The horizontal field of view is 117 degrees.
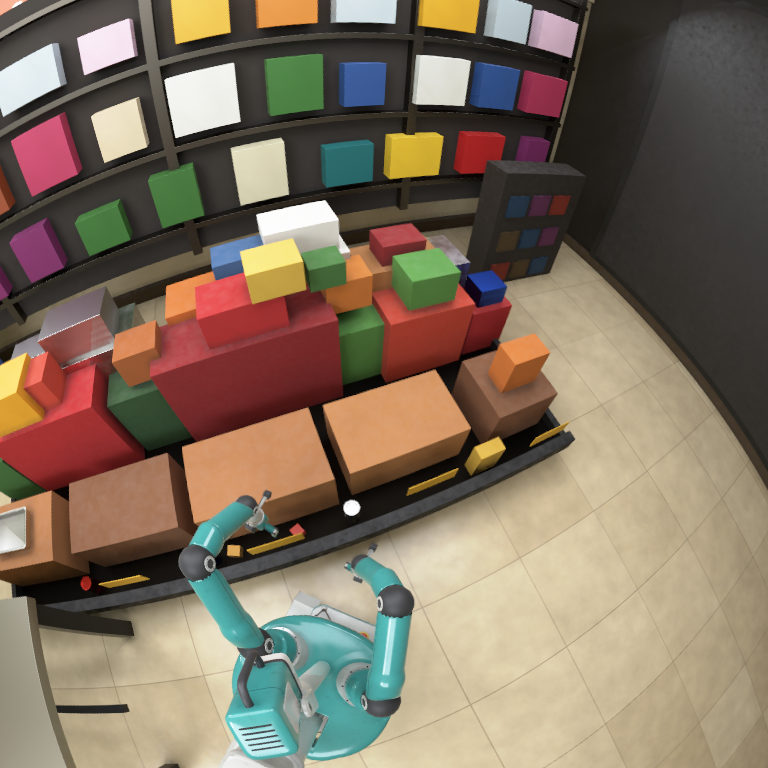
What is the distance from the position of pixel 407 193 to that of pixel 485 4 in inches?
56.85

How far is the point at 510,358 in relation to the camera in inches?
62.30

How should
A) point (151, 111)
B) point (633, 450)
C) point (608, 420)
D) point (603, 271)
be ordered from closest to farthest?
point (151, 111) → point (633, 450) → point (608, 420) → point (603, 271)

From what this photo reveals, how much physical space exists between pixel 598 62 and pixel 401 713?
4784 millimetres

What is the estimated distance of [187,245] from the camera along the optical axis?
2015 millimetres

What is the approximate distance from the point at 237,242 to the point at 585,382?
2319 mm

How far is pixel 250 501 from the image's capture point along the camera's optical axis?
102.4 cm

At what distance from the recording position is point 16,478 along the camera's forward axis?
1309mm

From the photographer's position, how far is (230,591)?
2.598 ft

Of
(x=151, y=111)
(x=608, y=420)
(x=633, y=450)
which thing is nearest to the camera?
(x=151, y=111)

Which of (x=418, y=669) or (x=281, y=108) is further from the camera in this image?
(x=281, y=108)

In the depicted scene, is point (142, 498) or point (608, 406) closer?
point (142, 498)

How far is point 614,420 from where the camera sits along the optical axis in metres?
2.172

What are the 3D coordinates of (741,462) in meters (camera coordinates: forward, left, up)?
(1.971, -2.853, -0.626)

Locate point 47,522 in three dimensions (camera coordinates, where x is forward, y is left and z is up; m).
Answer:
(1.170, 1.584, -0.652)

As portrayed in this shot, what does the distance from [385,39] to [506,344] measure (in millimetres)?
1817

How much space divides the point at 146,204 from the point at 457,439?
2.136 m

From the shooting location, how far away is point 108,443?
1494 millimetres

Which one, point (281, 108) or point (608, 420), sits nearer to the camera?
point (281, 108)

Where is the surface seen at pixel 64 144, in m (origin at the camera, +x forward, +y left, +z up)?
(1.087, 1.574, 1.180)

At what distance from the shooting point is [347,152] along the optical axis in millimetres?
1871

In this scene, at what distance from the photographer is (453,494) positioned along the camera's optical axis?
64.49 inches

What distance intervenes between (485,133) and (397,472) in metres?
2.255
